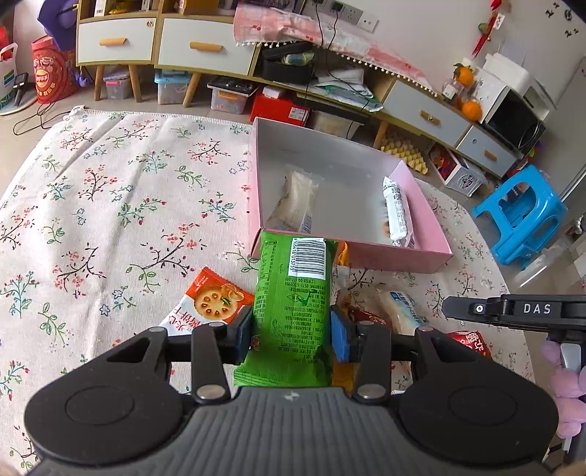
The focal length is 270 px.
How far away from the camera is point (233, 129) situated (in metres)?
0.380

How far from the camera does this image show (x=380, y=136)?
3.777ft

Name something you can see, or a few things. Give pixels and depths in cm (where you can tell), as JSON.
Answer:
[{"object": "green snack packet", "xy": [293, 300], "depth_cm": 14.5}, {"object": "orange-and-white cracker packet", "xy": [209, 306], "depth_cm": 20.7}, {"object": "blue stool", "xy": [523, 215]}]

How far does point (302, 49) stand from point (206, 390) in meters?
1.041

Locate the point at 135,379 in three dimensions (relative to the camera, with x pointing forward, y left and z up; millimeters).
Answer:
(57, 40, -34)

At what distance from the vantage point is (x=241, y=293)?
0.728 feet

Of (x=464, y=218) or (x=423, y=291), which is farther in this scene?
(x=464, y=218)

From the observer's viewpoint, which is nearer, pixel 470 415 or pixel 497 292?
pixel 470 415

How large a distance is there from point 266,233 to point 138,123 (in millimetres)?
313

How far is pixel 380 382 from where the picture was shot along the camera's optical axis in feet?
0.200

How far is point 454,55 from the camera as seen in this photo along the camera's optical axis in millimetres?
935

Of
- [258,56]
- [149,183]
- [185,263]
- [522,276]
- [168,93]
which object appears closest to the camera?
[185,263]

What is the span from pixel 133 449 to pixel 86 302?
20.1cm

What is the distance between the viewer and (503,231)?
3.454 feet

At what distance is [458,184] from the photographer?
4.189 ft

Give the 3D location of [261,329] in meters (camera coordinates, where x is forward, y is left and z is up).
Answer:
(0.133, 0.015, -0.041)

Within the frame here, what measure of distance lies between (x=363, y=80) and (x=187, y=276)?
119.5 cm

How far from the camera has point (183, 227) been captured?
0.838 feet
